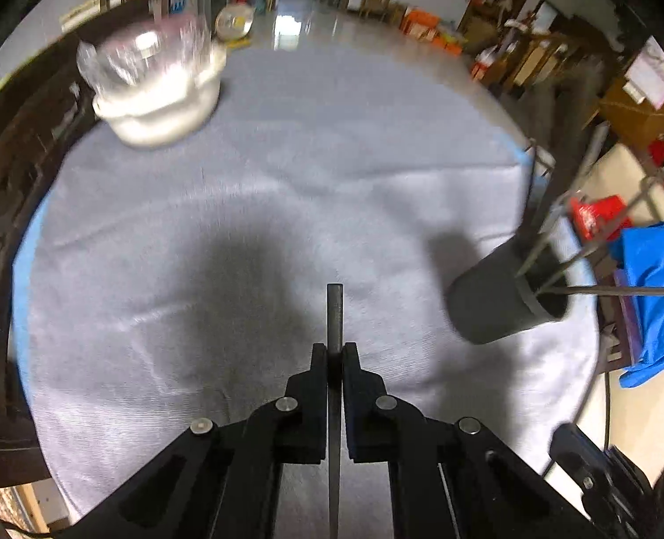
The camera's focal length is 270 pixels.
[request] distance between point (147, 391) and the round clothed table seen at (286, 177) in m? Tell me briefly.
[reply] Just about 0.245 metres.
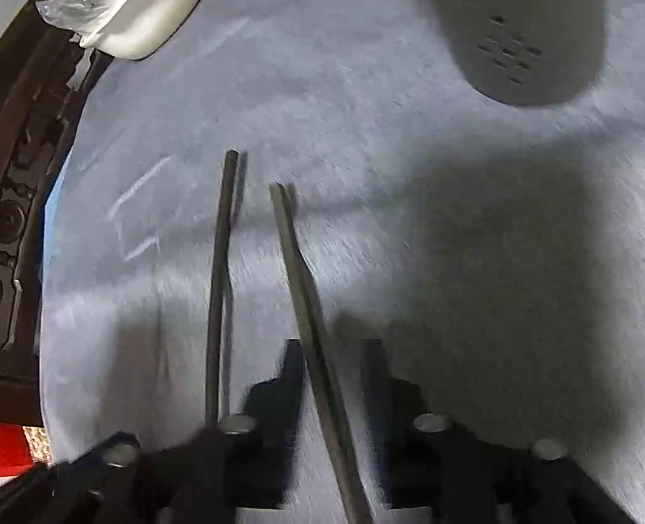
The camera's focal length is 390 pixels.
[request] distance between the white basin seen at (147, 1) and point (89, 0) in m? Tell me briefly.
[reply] Just about 0.067 metres.
